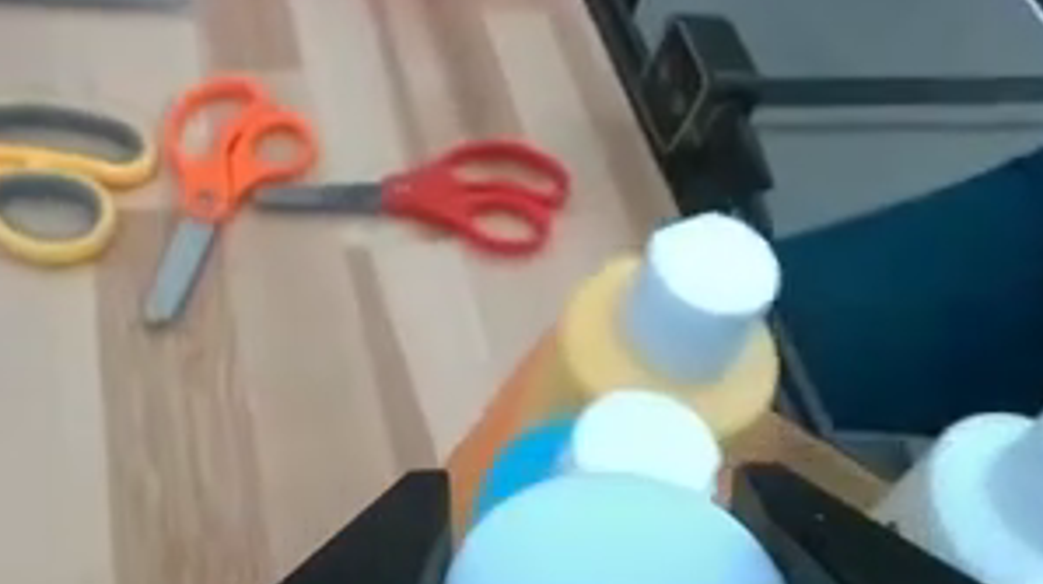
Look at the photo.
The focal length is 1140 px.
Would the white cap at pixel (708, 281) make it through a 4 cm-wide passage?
yes
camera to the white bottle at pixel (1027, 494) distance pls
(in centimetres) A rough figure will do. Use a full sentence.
Judging by eye, the white bottle at pixel (1027, 494) is 23 cm from the camera.
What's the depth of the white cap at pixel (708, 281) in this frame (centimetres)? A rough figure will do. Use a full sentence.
In camera coordinates, the white cap at pixel (708, 281) has a depth of 23 cm.
